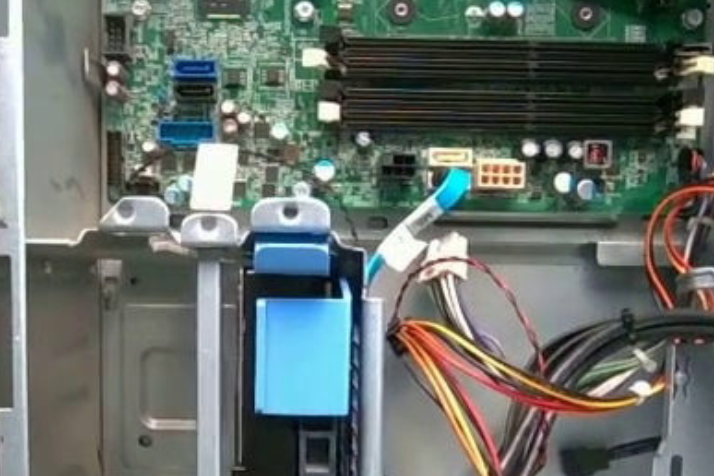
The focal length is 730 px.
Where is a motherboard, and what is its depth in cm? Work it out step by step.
Position in the image: (382, 32)
Opposite edges: (104, 46), (696, 46)
Size in the image = 696 - 104 = 592 px
True size ~ 23.6 cm
Distance = focal length * true size / size in the image = 730 * 23.6 / 592 = 29.1 cm
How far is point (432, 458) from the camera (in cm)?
32.2
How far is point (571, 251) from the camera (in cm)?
31.6
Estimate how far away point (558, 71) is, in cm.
29.3
